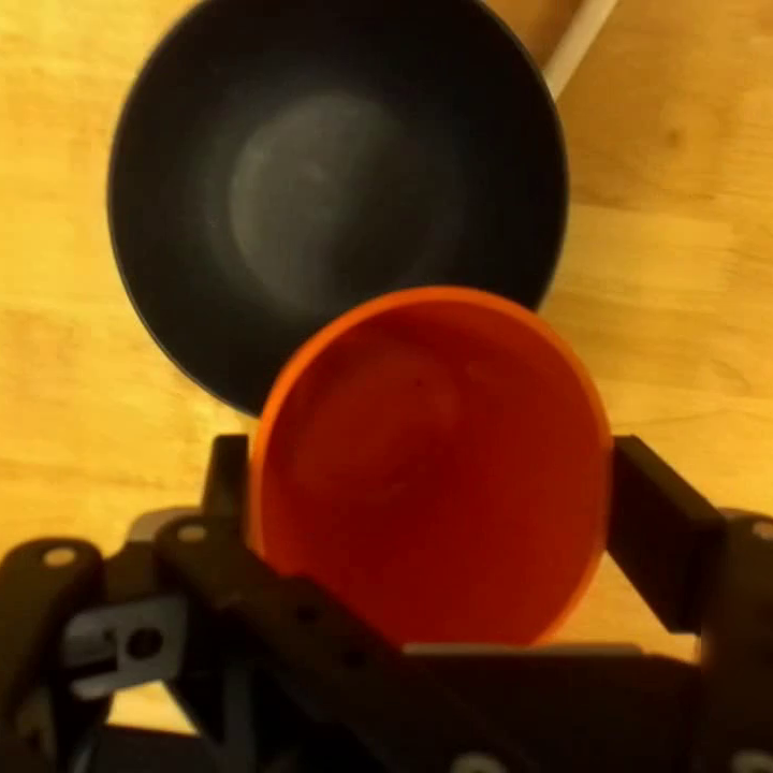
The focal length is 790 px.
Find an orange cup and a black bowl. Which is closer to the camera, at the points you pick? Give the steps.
Orange cup: pixel (431, 460), depth ≈ 23.1 cm
Black bowl: pixel (339, 173), depth ≈ 35.1 cm
Depths: 23.1 < 35.1
Closer: orange cup
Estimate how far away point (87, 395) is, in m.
0.385
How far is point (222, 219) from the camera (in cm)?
35.6
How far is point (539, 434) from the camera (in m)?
0.184
